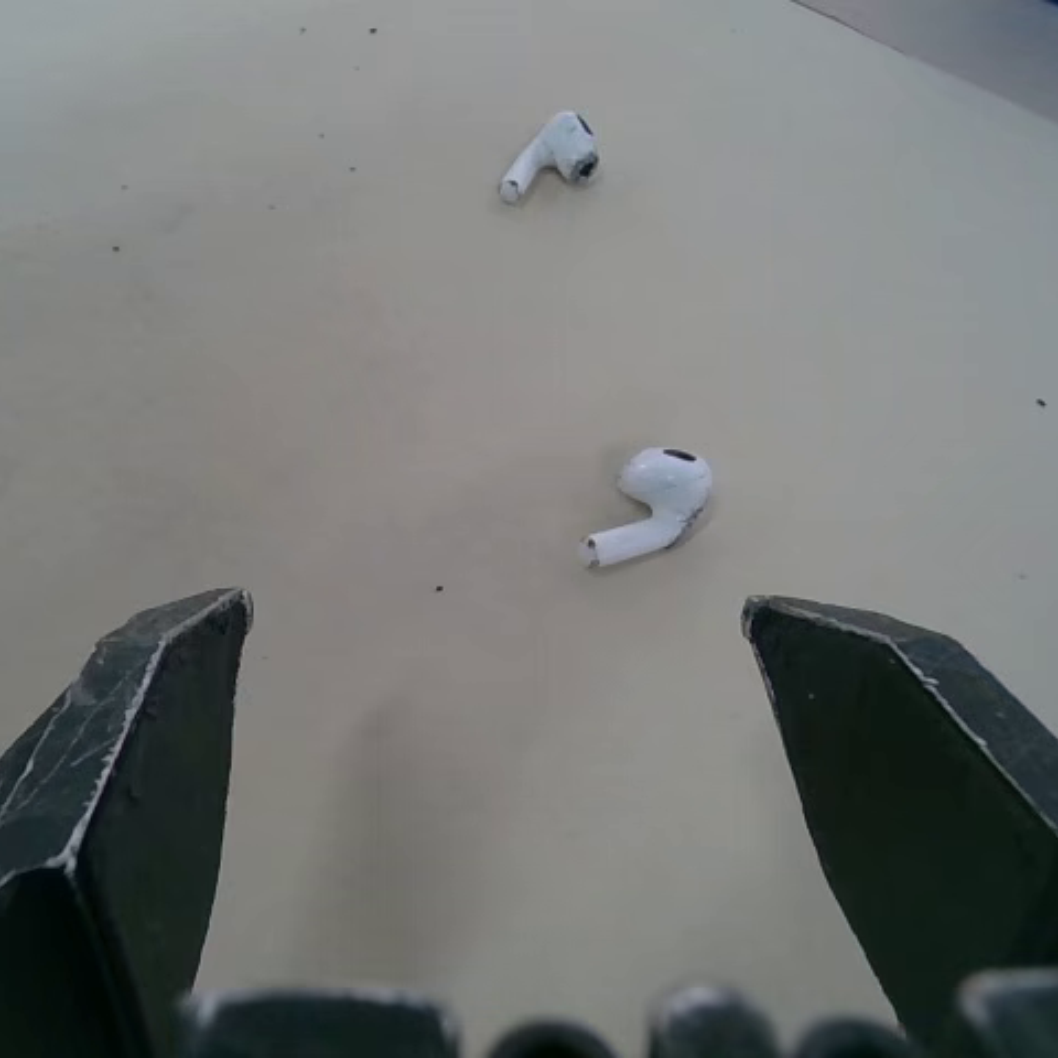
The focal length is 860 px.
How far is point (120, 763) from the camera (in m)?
0.06
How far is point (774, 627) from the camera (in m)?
0.10
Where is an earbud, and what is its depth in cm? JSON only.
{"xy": [563, 144], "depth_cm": 21.7}
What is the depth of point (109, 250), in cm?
19.1
